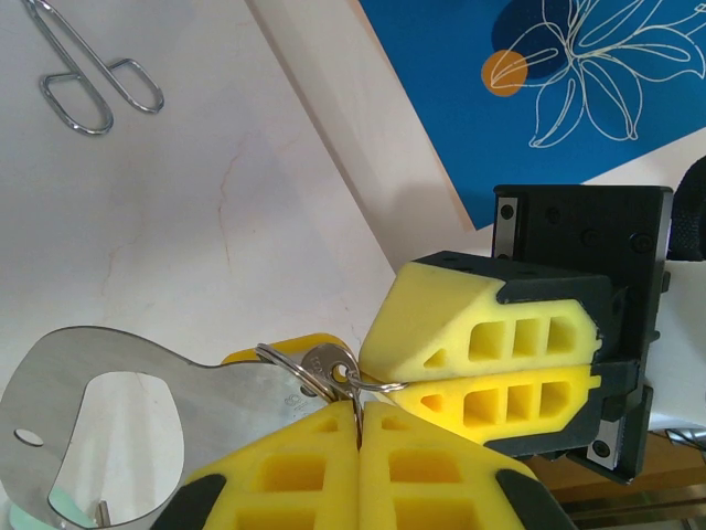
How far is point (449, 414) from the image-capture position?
110 mm

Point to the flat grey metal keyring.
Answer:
(237, 392)

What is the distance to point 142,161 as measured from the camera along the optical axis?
1.091 ft

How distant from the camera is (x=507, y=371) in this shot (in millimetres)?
113

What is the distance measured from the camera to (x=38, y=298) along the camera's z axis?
0.232m

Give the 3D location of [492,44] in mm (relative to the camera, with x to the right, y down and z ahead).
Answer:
(193, -305, 598)

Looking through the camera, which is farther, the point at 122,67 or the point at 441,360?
the point at 122,67

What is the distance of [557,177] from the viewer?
2.056ft

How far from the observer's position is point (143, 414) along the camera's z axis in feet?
0.838

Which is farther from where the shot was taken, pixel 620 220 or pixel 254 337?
pixel 254 337

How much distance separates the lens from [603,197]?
13.6cm

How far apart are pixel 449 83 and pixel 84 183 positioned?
51.5 cm

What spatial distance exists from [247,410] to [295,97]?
579 mm

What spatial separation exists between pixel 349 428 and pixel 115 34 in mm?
412

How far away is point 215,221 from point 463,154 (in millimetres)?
420

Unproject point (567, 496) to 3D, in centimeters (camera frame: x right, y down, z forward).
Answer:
(51.1, 55.5, 102.7)

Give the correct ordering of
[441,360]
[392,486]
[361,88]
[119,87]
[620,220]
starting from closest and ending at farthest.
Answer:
[392,486] < [441,360] < [620,220] < [119,87] < [361,88]

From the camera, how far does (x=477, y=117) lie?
0.632 metres
